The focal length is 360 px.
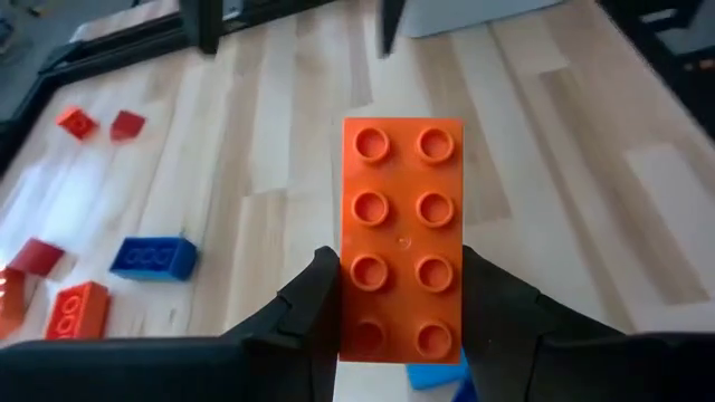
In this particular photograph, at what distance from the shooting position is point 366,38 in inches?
16.55

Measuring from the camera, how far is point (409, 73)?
0.369 meters

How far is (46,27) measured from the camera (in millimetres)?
3239

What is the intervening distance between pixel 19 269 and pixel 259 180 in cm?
24.0

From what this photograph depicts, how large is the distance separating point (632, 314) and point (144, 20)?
0.759m

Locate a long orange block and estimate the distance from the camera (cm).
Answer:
(399,241), 9.5 cm

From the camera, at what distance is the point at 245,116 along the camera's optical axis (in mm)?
400

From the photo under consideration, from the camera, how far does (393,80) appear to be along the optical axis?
36.9 centimetres

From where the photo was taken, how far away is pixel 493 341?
7.4 centimetres

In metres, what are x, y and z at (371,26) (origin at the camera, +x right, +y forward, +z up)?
(0.013, 0.430, 0.213)

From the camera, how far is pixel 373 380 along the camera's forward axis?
22.4cm

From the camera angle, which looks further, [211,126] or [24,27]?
[24,27]

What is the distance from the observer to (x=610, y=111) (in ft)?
0.929

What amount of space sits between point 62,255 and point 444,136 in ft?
1.374

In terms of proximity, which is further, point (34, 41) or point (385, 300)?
point (34, 41)

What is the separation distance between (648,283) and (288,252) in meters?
0.241

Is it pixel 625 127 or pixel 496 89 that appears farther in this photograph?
pixel 496 89

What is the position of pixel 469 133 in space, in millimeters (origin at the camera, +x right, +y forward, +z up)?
(93, 307, 60)
